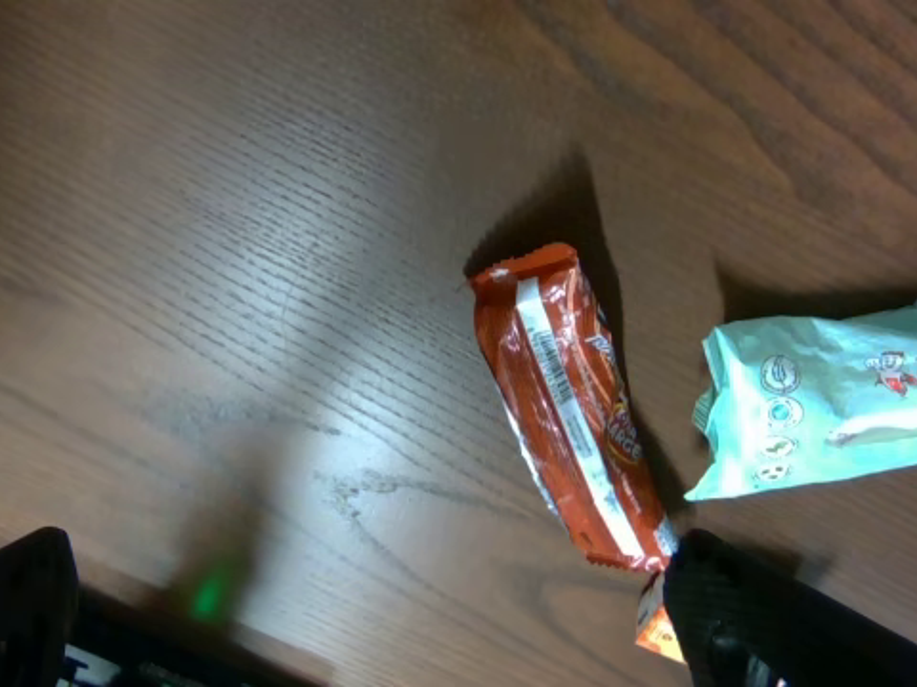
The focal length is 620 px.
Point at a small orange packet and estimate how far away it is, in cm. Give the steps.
Pixel: (539, 321)
Endpoints: (519, 440), (625, 398)
Apparent size = √((625 - 519)² + (440 - 398)²) = 114 px
Physical size ≈ 4.6 cm
Depth = focal length × physical size / apparent size = 620 × 4.6 / 114 = 25.0 cm
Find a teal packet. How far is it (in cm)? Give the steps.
Pixel: (835, 403)
Endpoints: (819, 320), (842, 480)
Apparent size = √((842 - 819)² + (480 - 320)²) = 162 px
Physical size ≈ 6.1 cm
Depth = focal length × physical size / apparent size = 620 × 6.1 / 162 = 23.3 cm
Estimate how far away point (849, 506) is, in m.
0.282
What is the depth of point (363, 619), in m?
0.363
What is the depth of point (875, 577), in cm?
29.8
